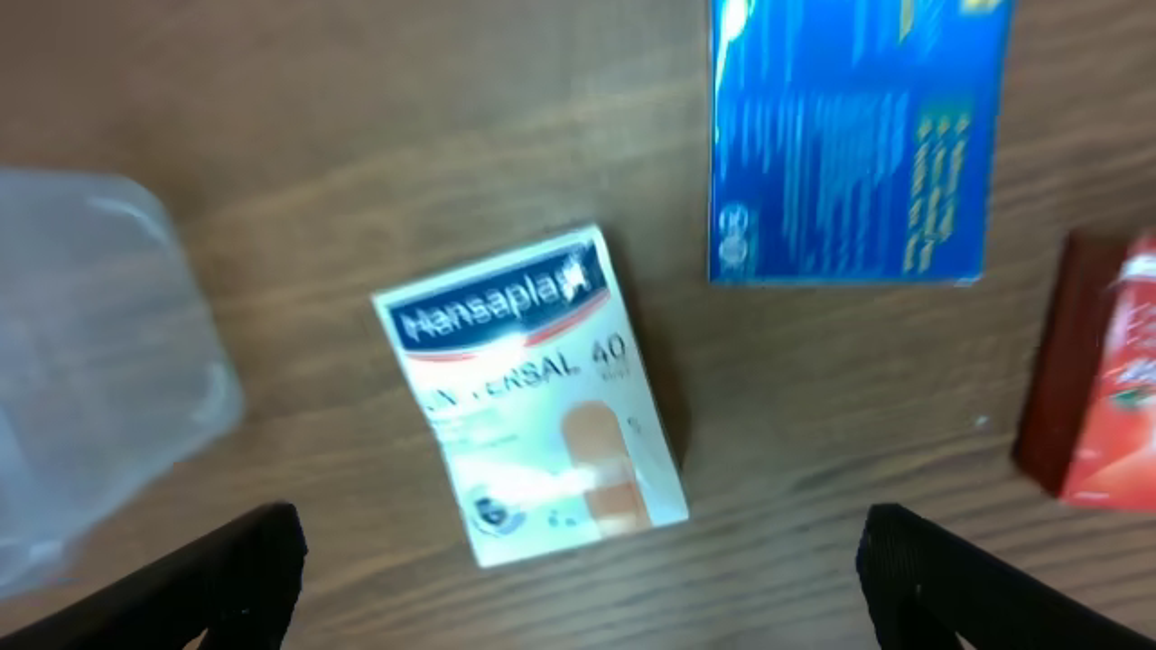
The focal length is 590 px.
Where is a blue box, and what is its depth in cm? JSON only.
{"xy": [849, 134], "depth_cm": 17.3}
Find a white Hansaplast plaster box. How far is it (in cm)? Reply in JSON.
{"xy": [533, 387], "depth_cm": 19.4}
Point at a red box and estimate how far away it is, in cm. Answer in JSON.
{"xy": [1102, 381], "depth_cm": 17.7}
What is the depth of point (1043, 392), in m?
0.203
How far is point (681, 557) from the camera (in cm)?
24.6
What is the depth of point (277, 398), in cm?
25.4
